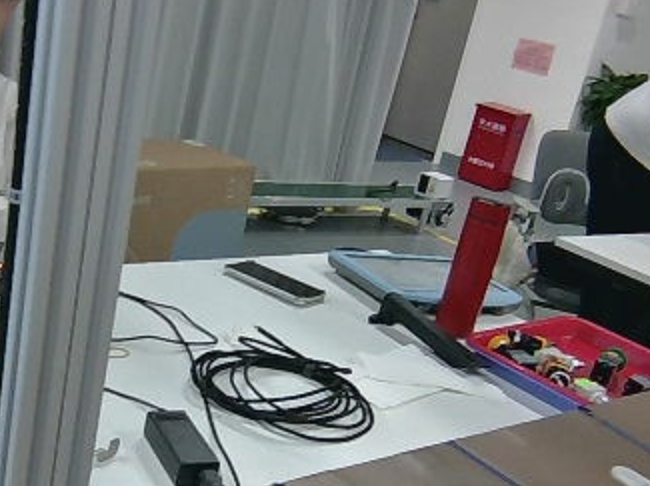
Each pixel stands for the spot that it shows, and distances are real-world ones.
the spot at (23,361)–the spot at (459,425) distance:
75.6 cm
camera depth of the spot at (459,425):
119.7 cm
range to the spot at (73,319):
56.2 cm
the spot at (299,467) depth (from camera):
99.9 cm
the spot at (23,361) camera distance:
55.0 cm
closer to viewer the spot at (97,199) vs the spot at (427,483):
the spot at (97,199)
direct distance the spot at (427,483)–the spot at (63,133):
52.6 cm
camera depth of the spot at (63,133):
51.5 cm
